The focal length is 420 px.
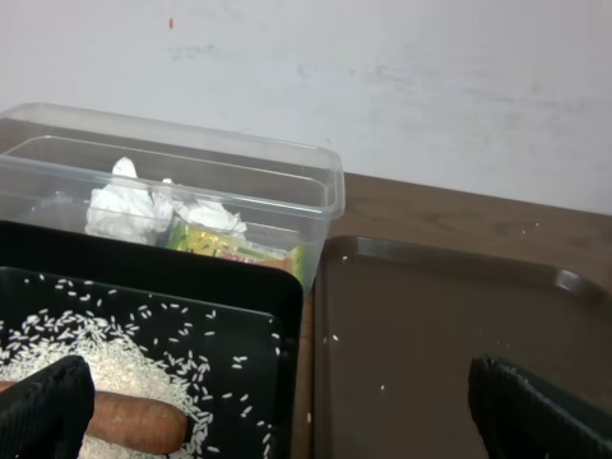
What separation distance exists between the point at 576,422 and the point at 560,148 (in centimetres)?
63.4

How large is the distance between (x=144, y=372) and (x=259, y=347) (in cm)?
8.3

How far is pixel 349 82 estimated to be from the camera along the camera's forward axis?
55.8cm

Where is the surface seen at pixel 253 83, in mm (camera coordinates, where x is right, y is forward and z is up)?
(-73, 561, 199)

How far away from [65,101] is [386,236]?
1.619 ft

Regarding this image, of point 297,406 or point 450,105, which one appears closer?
point 297,406

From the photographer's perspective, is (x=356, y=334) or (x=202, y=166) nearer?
(x=356, y=334)

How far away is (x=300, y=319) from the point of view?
30.6 centimetres

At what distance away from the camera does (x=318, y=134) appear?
596 mm

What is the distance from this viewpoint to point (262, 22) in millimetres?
522

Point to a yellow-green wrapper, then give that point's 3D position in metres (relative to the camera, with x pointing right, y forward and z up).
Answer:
(213,240), at (-0.073, 0.320, -0.008)

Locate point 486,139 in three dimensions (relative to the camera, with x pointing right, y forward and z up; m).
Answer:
(0.251, 0.595, 0.126)

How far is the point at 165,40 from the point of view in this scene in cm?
53.4

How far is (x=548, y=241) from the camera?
0.54 meters

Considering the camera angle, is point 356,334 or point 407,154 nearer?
point 356,334

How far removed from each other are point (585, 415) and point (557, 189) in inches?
25.85

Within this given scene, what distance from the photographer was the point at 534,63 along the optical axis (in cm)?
54.2

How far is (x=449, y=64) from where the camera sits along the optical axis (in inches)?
21.46
